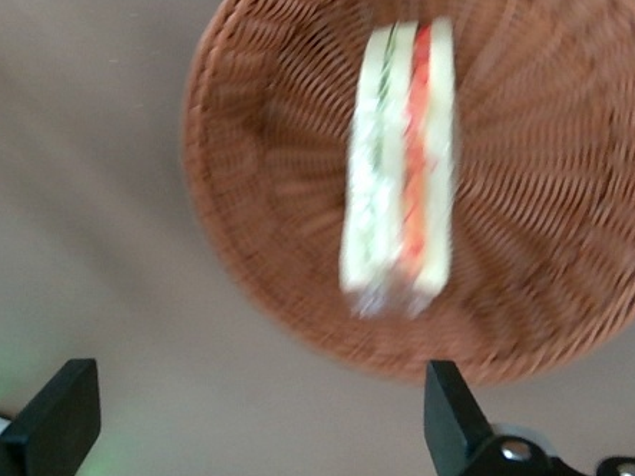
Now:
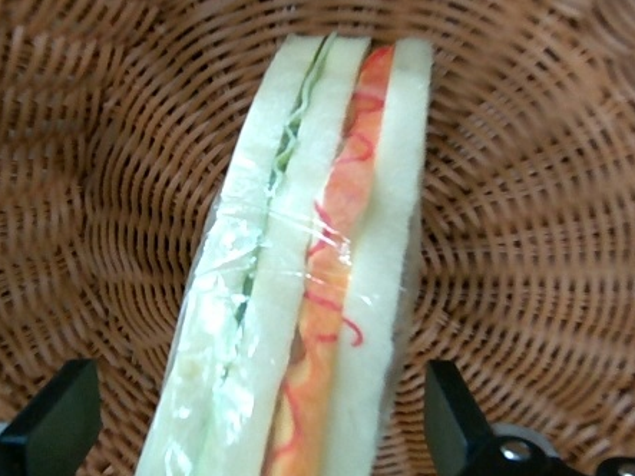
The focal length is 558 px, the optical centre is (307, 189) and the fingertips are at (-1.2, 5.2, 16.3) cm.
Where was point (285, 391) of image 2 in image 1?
[404, 192]
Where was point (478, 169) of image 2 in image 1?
[490, 79]
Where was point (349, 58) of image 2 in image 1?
[407, 36]
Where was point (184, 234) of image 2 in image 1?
[322, 155]
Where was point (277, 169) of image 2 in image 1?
[381, 98]
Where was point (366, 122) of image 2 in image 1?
[421, 68]
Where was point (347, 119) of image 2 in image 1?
[411, 68]
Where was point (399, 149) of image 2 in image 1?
[440, 79]
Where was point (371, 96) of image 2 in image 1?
[422, 54]
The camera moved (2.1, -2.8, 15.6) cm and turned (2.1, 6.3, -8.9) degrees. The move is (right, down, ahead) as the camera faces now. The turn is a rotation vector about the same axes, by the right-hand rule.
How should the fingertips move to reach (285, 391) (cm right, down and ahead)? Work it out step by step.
In image 1: (404, 192)
Lens distortion: small
Corrected for the turn = (404, 192) rotated by (-2.1, -6.3, 8.9) degrees = (339, 222)
Shift in y = 222 - 391 = -169 px
Pixels from centre = 222 - 189 = 33 px
Depth = (focal length · move down - pixels from centre · move ahead) / shift = (558 · (-2.8) - 33 · 15.6) / (-169) = (-1562.4 - 514.8) / (-169) = -2077.2 / (-169) = 12.3 cm
Right of the camera = (x - centre x) · depth / focal length = (285 - 307) · 12.3 / 558 = -0.5 cm
Down from the camera = (y - centre y) · depth / focal length = (391 - 189) · 12.3 / 558 = 4.5 cm
From the fingertips = (right, down, depth) - fingertips = (-0.5, 4.5, 12.3) - (-1.2, 5.2, 16.3) = (0.7, -0.7, -4.0) cm
If I closed now, would that point be between the fingertips? maybe
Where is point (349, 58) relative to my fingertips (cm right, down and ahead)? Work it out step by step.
In image 1: (407, 36)
Lens distortion: small, but the parallax is too slight for a reliable depth
Depth ≈ 16.1 cm
Right of the camera = (x - centre x) · depth / focal length = (349 - 307) · 16.1 / 558 = 1.2 cm
Down from the camera = (y - centre y) · depth / focal length = (58 - 189) · 16.1 / 558 = -3.8 cm
From the fingertips = (right, down, depth) - fingertips = (1.2, -3.8, 16.1) - (-1.2, 5.2, 16.3) = (2.4, -9.0, -0.2) cm
If I closed now, would that point be between the fingertips? no
